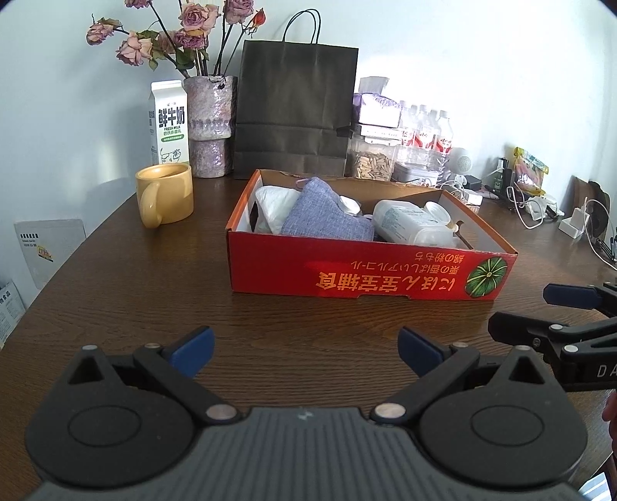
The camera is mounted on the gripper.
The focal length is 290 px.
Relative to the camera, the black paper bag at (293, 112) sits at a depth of 57.5 centimetres.
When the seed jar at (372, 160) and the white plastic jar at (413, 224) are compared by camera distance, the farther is the seed jar.
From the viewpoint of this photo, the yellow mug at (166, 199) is 39.0 centimetres away.
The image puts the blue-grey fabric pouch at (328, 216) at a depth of 31.2 centimetres.
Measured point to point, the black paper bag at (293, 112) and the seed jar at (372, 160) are 21.2 centimetres apart.
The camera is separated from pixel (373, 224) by 34.6 centimetres.
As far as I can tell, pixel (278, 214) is 31.5 centimetres from the camera.
